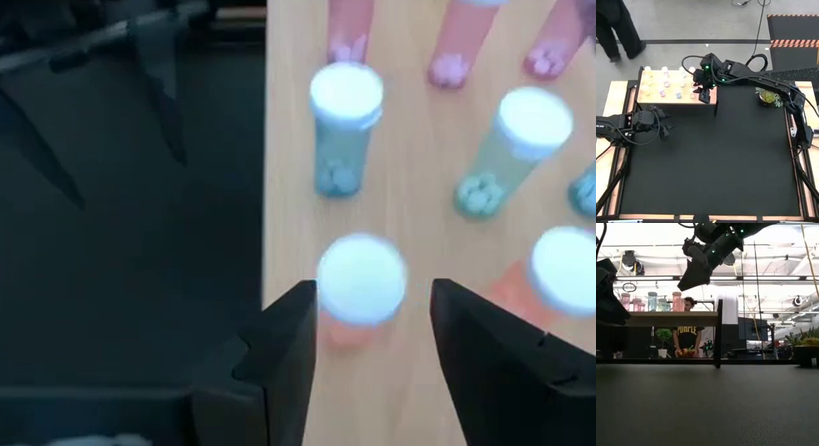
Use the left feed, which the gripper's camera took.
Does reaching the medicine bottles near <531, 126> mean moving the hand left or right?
right
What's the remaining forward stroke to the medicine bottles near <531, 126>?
around 2.5 in
